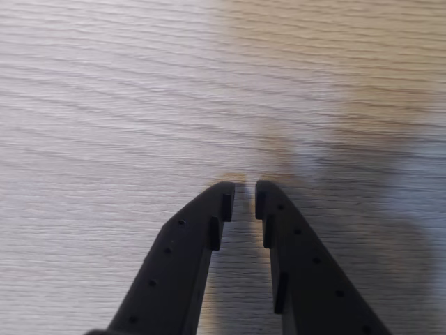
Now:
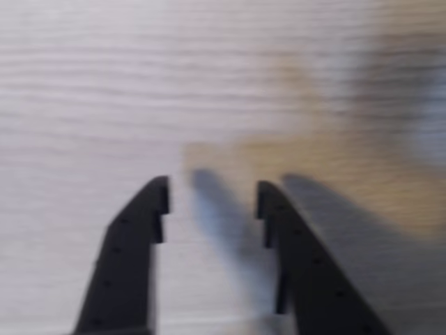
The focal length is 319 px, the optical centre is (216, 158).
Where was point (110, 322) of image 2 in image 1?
on the gripper
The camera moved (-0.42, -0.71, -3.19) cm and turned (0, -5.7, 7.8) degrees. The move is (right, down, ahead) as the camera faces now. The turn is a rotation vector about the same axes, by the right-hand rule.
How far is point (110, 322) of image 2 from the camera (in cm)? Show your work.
Same point in image 1: it moves with the camera, so can't triangulate
Depth by eye ≈ 6.2 cm
